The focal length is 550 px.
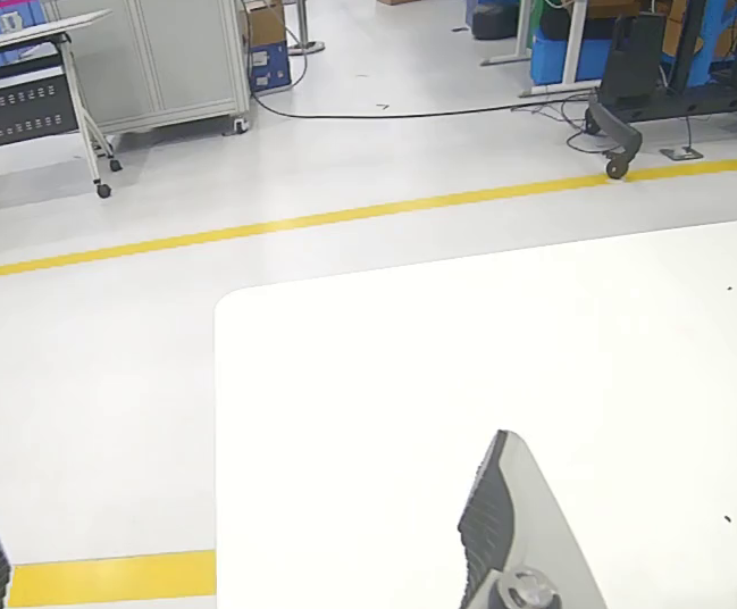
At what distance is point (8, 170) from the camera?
118.65 inches

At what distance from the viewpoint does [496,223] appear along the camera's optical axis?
2173 millimetres

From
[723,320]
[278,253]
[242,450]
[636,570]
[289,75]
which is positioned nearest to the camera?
[636,570]

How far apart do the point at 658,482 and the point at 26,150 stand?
3918mm

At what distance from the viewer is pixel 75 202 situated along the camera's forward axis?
255.4cm

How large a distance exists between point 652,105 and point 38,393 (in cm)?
250.1

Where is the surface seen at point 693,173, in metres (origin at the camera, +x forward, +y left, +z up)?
(2.407, -1.183, 0.469)

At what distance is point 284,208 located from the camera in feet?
7.748

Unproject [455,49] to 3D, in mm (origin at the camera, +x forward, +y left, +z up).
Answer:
(4029, -530, 1622)

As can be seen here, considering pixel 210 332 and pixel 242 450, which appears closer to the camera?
pixel 242 450

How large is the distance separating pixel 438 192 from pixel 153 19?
5.697ft

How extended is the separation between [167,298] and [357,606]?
5.666 ft

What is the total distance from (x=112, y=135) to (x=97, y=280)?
5.740 feet

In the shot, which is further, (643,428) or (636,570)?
(643,428)

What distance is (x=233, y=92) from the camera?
10.263 ft

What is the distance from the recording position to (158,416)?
138.4cm

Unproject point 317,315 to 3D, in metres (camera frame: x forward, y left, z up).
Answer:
(0.482, 0.043, -0.009)

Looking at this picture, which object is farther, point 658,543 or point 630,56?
point 630,56

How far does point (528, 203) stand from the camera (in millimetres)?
2281

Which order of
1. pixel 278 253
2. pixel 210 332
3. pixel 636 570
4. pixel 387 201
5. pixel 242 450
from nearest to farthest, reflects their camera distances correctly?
pixel 636 570 → pixel 242 450 → pixel 210 332 → pixel 278 253 → pixel 387 201

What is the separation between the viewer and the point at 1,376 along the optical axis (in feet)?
4.991

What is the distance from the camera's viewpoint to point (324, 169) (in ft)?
8.691

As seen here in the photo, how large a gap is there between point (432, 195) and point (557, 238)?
0.524 m
